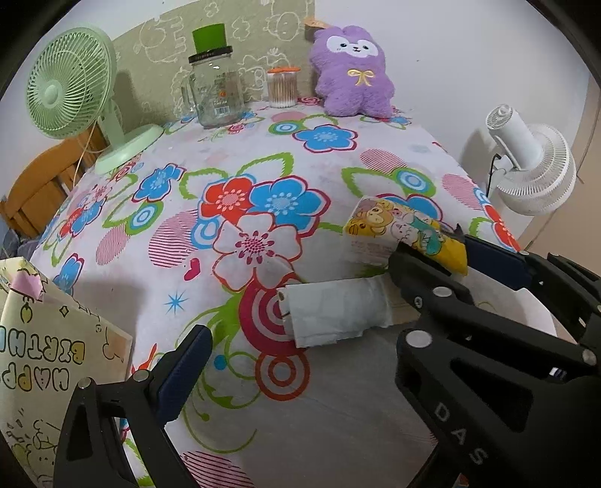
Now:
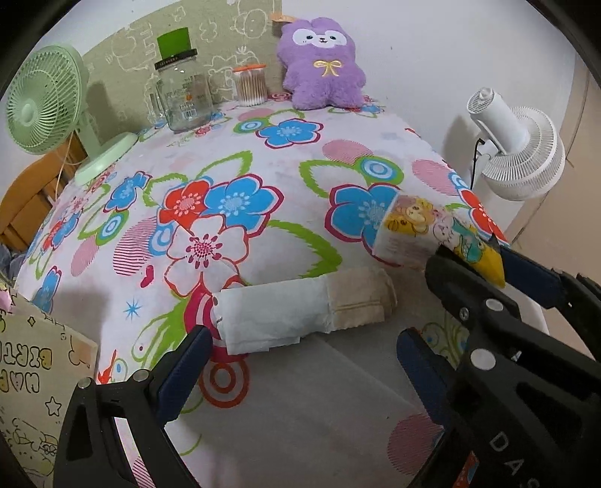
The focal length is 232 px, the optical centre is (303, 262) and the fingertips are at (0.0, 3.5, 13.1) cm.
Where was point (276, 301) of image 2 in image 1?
[339, 298]
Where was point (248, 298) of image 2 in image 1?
[312, 295]
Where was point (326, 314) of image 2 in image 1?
[384, 311]
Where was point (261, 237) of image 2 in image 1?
[313, 238]
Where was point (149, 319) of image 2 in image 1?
[197, 312]
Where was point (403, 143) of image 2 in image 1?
[433, 157]
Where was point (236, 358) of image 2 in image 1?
[297, 352]
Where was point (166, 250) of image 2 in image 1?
[213, 244]
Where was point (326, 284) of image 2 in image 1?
[381, 284]
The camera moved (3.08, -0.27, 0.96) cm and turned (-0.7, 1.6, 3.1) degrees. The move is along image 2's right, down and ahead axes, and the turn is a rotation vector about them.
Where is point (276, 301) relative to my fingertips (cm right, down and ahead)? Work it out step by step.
Same point in image 1: (339, 298)
Lens distortion: small
With the camera's turn undone = (339, 298) rotated by (0.7, -1.6, -3.1) degrees = (334, 293)
Disparity in x = 334 − 276 = 58 px
Pixels from centre = 334 − 303 = 31 px
Depth = (focal length × move right − pixels from centre × move ahead) ÷ disparity = (232 × 3.08 − 31 × 0.96) ÷ 58 = (714.56 − 29.76) ÷ 58 = 684.8 ÷ 58 = 11.8 cm
Right of the camera = (x − centre x) × depth ÷ focal length = (276 − 303) × 11.8 ÷ 232 = -1.4 cm
Down from the camera = (y − centre y) × depth ÷ focal length = (301 − 262) × 11.8 ÷ 232 = 2.0 cm
Offset = (right, down, depth) − fingertips = (-1.4, 2.0, 11.8) − (0.0, 3.5, 13.1) = (-1.4, -1.5, -1.3) cm
Would closing now pinch that exact spot? maybe
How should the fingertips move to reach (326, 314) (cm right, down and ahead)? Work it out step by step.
Same point in image 1: (384, 311)
Lens distortion: too large to triangulate
Estimated depth ≈ 11.0 cm
Right of the camera = (x − centre x) × depth ÷ focal length = (326 − 303) × 11.0 ÷ 232 = 1.1 cm
Down from the camera = (y − centre y) × depth ÷ focal length = (314 − 262) × 11.0 ÷ 232 = 2.5 cm
Offset = (right, down, depth) − fingertips = (1.1, 2.5, 11.0) − (0.0, 3.5, 13.1) = (1.1, -1.0, -2.1) cm
Would closing now pinch that exact spot? maybe
